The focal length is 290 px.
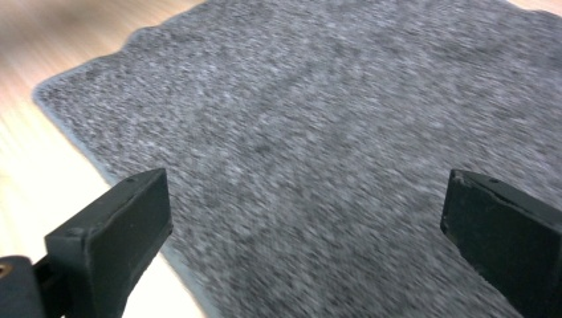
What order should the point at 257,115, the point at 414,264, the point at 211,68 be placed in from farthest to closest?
the point at 211,68
the point at 257,115
the point at 414,264

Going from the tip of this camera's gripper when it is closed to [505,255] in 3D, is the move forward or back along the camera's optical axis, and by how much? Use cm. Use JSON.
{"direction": "back", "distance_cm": 4.5}

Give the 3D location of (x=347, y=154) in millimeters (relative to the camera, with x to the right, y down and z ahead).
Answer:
(36, -2, 155)

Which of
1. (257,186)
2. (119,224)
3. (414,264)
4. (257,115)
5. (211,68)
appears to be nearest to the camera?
(119,224)

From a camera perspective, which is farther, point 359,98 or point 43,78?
point 43,78

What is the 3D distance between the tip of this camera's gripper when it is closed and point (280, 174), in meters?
0.040

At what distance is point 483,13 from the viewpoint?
0.677ft

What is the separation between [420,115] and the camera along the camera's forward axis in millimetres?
165

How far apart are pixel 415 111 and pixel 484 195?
105mm

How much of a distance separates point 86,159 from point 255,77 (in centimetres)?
11.1

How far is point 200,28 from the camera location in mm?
215

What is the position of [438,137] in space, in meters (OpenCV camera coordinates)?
(0.086, -0.012, 0.157)

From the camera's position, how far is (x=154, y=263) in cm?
13.3

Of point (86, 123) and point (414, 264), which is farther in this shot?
point (86, 123)

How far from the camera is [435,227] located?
5.25 inches

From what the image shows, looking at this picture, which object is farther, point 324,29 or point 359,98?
point 324,29

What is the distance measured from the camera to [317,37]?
0.665 ft

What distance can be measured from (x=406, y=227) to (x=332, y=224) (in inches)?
1.36

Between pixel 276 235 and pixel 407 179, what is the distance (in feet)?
0.236

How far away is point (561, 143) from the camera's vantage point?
15.2 cm

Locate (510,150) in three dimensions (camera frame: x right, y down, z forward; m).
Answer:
(0.122, -0.004, 0.151)

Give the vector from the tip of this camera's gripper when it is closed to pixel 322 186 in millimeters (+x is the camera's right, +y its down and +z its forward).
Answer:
(13, 7, 34)

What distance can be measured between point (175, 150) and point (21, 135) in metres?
0.100

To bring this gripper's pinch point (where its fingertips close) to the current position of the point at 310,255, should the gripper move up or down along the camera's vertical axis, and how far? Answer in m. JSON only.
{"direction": "down", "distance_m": 0.037}

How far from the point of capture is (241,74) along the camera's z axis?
18.9cm

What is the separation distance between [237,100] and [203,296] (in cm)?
11.0

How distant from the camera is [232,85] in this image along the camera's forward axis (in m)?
0.184
